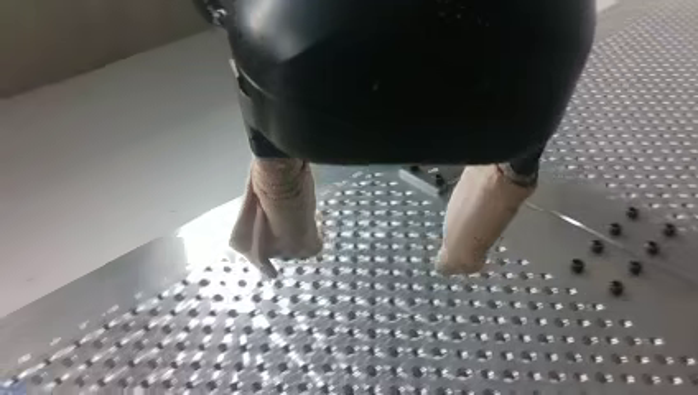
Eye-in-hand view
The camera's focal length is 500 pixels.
### How far into the scene is the spot at pixel x=201, y=91, counting from the camera in centimetres?
64.4

### What's the spatial distance between the spot at pixel x=269, y=310 and the spot at pixel x=112, y=71 in centimetres?
50.7

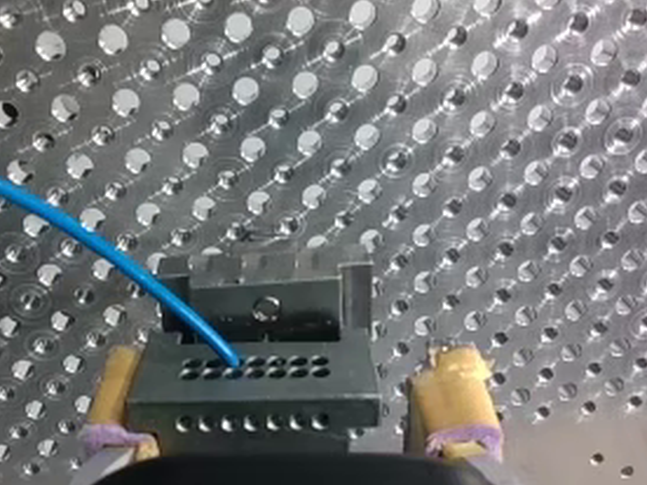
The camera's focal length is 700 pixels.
### How far into the scene is the spot at pixel x=638, y=193, counting from the camera in centimetres?
27.2

### What's the spatial distance between the spot at pixel x=19, y=155 and the spot at pixel x=533, y=87 in centimetres?
17.7

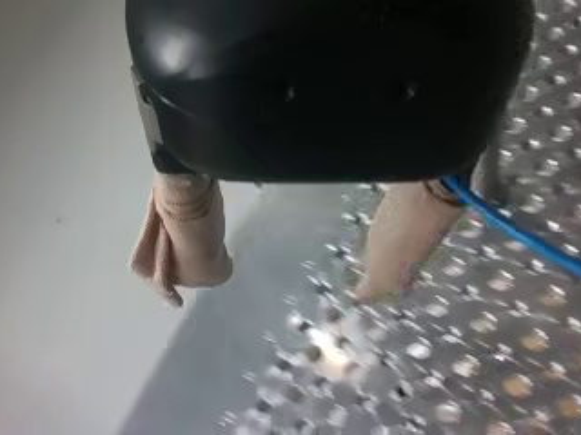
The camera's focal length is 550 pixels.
### How far into the scene is the spot at pixel x=69, y=347, counting from the camera in centimetres?
110.9

### What's the spatial distance between the spot at pixel x=69, y=347 and the spot at pixel x=249, y=327 in centimetres?
97.6

